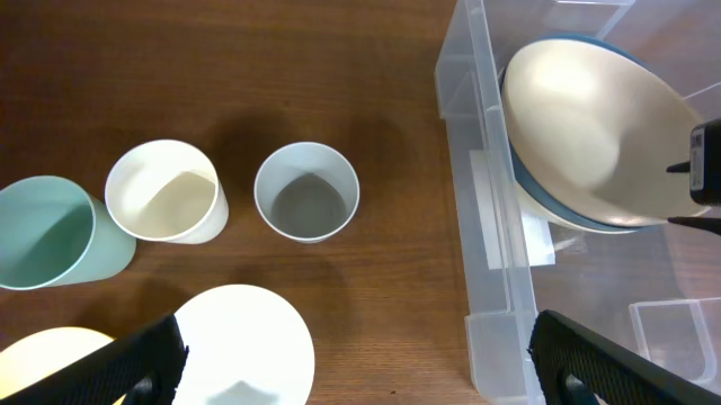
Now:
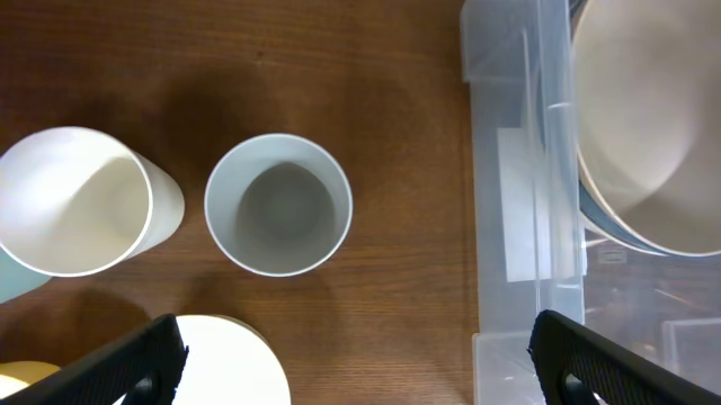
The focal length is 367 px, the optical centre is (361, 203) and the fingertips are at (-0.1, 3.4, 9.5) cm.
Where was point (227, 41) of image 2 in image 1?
[262, 94]
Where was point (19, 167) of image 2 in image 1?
[127, 168]
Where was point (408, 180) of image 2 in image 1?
[402, 192]
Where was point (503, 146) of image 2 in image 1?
[474, 163]
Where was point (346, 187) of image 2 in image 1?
[356, 185]
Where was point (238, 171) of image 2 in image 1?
[276, 174]
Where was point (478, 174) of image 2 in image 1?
[457, 186]
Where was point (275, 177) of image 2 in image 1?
[299, 188]
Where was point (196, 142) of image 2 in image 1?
[239, 166]
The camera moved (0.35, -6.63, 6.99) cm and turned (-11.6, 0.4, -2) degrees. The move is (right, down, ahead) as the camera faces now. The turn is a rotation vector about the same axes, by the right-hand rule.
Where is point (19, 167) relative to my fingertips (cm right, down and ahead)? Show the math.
Match in image 1: (127, 168)
Lens distortion: small
Corrected for the turn = (127, 168) rotated by (11.6, -0.4, 2) degrees = (116, 81)
Shift in x = 116 - 19 = 97 px
Pixels from centre = 116 - 361 = -245 px
Depth = (focal length * move right - pixels from centre * move ahead) / shift = (367 * 0.35 - (-245) * 6.99) / 97 = (128.45 - (-1712.55)) / 97 = 1841 / 97 = 19.0 cm
Right of the camera ~ -17.9 cm
Down from the camera ~ -1.9 cm
From the fingertips = (right, down, depth) - fingertips = (-17.9, -1.9, 19.0) - (-0.1, 3.4, 9.5) = (-17.8, -5.3, 9.5) cm
Between the fingers? no
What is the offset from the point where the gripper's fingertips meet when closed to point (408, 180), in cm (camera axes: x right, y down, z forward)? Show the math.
Match in image 1: (402, 192)
Lens distortion: small
Corrected for the turn = (402, 192) rotated by (11.6, -0.4, 2) degrees = (402, 118)
Shift in y = 118 - 180 = -62 px
Pixels from centre = 118 - 203 = -85 px
Depth = (focal length * move down - pixels from centre * move ahead) / shift = (367 * (-6.63) - (-85) * 6.99) / (-62) = (-2433.21 - (-594.15)) / (-62) = -1839.06 / (-62) = 29.7 cm
Right of the camera = (x - centre x) * depth / focal length = (408 - 361) * 29.7 / 367 = 3.8 cm
Down from the camera = (y - centre y) * depth / focal length = (180 - 203) * 29.7 / 367 = -1.9 cm
From the fingertips = (right, down, depth) - fingertips = (3.8, -1.9, 29.7) - (-0.1, 3.4, 9.5) = (3.9, -5.3, 20.2) cm
Between the fingers? no
